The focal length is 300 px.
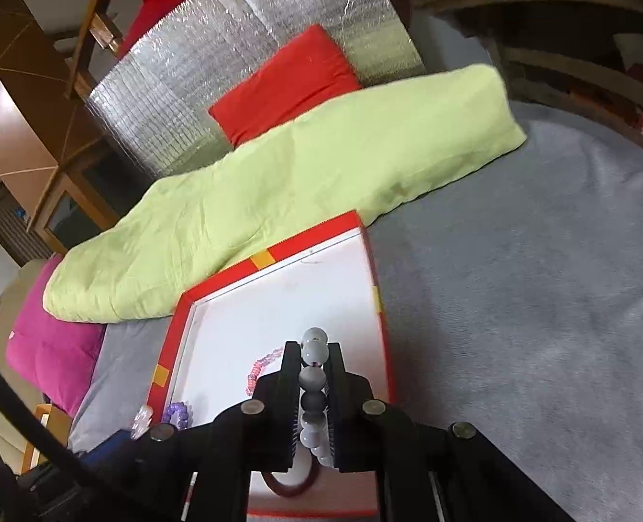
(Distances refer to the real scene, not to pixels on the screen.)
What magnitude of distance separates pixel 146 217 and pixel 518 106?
740 mm

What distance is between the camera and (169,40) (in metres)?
0.597

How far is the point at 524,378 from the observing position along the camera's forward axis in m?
0.140

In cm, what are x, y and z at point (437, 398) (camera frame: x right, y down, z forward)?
(7.5, 8.7, 16.4)

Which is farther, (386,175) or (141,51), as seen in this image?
(141,51)

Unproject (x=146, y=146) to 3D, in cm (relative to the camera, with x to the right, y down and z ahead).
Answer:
(-60.0, -40.5, 83.6)

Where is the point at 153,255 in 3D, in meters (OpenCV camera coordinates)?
(-0.254, -0.010, 0.394)

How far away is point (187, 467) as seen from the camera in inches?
2.31

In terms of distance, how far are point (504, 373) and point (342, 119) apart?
1.068ft

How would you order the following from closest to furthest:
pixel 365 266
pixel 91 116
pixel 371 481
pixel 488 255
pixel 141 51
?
pixel 371 481, pixel 488 255, pixel 365 266, pixel 141 51, pixel 91 116

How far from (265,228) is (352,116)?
6.94 inches

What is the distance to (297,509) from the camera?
0.458 feet

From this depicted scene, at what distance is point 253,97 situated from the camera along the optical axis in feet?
2.306

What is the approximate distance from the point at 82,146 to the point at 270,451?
1150 mm

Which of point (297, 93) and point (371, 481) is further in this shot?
point (297, 93)

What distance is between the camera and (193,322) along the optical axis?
14.33 inches

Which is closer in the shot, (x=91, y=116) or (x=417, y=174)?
(x=417, y=174)

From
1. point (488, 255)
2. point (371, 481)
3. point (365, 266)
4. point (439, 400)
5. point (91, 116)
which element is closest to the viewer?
point (371, 481)

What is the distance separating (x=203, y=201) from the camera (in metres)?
0.402

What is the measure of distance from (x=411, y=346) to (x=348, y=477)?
0.335 feet

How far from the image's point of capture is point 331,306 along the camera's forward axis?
25.9 centimetres

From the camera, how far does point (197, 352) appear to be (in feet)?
1.036

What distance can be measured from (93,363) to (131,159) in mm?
733
